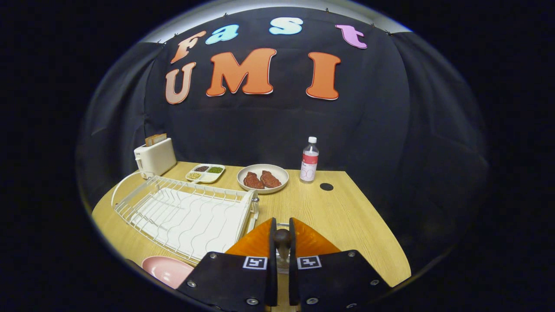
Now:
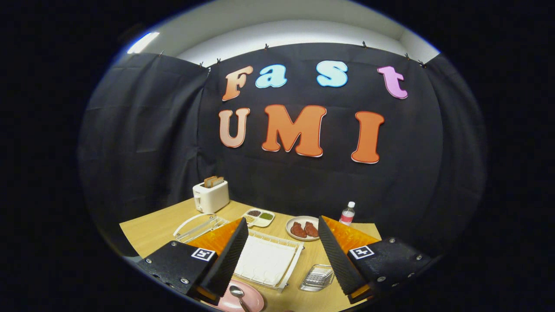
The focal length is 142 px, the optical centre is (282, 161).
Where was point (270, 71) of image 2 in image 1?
[223, 30]
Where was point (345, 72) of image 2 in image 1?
[300, 24]
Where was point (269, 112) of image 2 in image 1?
[215, 60]
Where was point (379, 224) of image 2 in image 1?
[351, 171]
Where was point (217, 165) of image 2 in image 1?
[165, 129]
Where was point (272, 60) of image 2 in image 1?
[228, 22]
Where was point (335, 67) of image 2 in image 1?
[290, 21]
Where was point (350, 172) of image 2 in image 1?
[307, 110]
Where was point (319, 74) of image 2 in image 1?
[272, 26]
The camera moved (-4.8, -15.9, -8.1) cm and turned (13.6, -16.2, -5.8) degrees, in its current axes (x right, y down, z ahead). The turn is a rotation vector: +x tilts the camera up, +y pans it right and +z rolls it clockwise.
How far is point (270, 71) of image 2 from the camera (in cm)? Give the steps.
Same point in image 1: (223, 30)
Lens distortion: too large to triangulate
Depth by eye ≈ 72.9 cm
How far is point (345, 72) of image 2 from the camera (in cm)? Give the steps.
Same point in image 1: (300, 24)
Lens distortion: too large to triangulate
Depth by eye ≈ 56.9 cm
